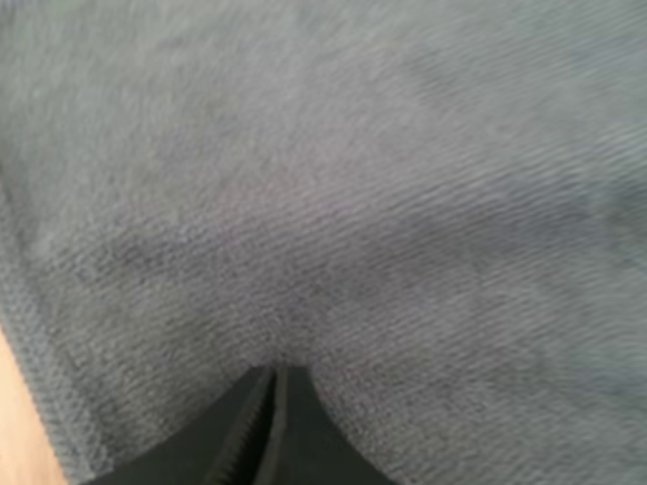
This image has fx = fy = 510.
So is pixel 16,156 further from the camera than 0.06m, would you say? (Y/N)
Y

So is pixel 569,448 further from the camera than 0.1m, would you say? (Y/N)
Y

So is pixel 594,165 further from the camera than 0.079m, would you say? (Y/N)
Y

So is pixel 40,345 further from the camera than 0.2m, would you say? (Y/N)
N

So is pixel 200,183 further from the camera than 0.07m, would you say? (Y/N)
Y

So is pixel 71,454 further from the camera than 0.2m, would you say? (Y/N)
N

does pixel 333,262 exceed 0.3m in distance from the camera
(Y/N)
N

